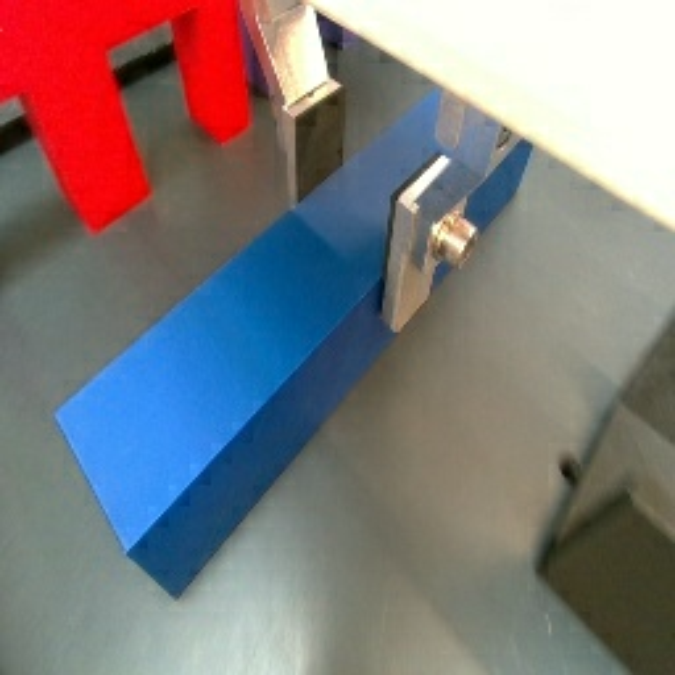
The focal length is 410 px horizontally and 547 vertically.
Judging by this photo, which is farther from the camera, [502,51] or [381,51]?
[381,51]

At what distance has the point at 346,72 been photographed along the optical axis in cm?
25.1

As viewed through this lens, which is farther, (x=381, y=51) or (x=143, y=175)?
(x=381, y=51)

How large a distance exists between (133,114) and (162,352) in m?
0.15

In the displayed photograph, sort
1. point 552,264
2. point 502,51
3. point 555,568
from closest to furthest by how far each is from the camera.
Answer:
point 502,51 → point 555,568 → point 552,264

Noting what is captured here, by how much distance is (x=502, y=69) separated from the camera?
62 mm

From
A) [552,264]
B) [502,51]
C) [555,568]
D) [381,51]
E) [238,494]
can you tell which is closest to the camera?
[502,51]

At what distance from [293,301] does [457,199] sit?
0.06m

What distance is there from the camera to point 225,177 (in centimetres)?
20.5

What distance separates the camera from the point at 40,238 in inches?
7.26

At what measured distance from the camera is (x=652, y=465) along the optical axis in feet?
0.44

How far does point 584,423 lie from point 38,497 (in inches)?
7.35

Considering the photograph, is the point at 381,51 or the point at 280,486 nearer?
the point at 280,486

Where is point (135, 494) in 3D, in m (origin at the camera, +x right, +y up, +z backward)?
(-0.051, -0.030, -0.107)

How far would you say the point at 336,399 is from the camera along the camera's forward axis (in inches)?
5.71

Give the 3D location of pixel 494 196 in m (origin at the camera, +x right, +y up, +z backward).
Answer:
(0.075, 0.049, -0.186)

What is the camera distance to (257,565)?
4.88 inches

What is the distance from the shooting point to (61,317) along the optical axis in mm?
164

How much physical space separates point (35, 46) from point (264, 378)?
0.12 m

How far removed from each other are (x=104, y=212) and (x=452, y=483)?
17.0 centimetres

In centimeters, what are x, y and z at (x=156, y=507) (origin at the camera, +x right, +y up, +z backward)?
(-4.5, -3.2, -10.6)

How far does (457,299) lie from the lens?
17.2cm

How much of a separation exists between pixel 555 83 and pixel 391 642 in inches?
4.27
